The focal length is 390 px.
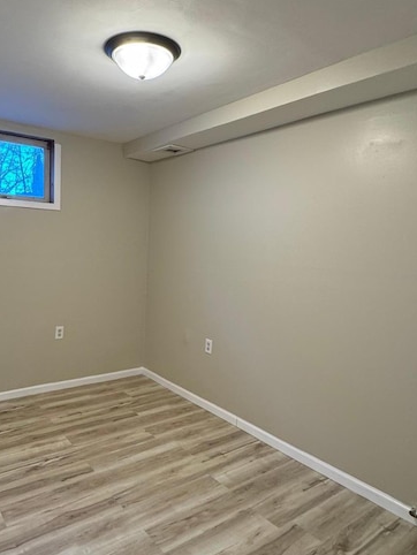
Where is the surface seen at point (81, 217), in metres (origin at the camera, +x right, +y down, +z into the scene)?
(-1.21, -0.57, 3.55)

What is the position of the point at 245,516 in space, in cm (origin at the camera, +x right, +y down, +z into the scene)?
(18, 126, 212)

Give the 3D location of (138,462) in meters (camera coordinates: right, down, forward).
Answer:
(-0.47, 1.20, 2.50)

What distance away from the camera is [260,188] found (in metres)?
2.97

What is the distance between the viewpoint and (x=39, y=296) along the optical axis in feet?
11.0

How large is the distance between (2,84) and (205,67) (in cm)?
126

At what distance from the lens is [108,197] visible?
373cm

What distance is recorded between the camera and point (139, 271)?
4.06m

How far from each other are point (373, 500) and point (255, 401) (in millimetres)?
944

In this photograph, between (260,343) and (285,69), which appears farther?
(260,343)

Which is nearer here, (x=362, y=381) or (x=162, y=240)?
(x=362, y=381)

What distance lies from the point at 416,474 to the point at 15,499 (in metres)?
2.15

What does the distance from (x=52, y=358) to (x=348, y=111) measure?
3026 mm

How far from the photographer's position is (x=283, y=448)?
284 cm

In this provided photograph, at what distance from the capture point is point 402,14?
5.57 feet

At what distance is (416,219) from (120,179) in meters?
2.59

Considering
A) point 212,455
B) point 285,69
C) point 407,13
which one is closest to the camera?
point 407,13

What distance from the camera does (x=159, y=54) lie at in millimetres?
1842

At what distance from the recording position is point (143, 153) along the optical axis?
3.57 m

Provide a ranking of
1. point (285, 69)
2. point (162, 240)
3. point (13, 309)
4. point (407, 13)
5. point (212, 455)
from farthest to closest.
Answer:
point (162, 240)
point (13, 309)
point (212, 455)
point (285, 69)
point (407, 13)

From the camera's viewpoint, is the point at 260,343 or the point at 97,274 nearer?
the point at 260,343

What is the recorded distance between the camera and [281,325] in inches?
112

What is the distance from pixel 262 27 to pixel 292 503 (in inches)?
95.2
